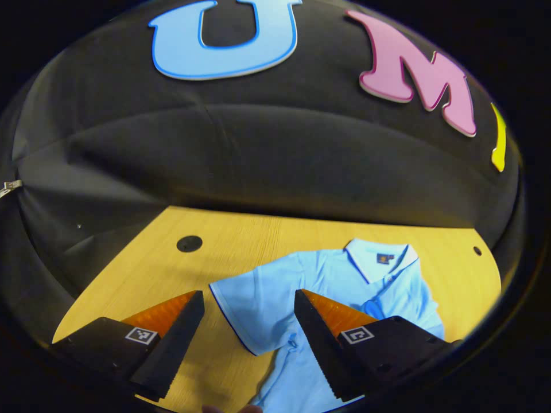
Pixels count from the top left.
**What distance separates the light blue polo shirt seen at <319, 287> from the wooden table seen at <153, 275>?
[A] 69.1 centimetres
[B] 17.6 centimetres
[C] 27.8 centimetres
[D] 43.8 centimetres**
C

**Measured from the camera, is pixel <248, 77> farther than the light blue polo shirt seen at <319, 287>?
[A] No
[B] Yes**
A

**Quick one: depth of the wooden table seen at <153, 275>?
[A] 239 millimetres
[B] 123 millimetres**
A

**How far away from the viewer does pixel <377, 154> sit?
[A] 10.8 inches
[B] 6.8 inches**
A

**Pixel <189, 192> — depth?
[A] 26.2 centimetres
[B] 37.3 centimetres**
B

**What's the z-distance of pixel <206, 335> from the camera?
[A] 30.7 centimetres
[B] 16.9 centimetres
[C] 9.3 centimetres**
B

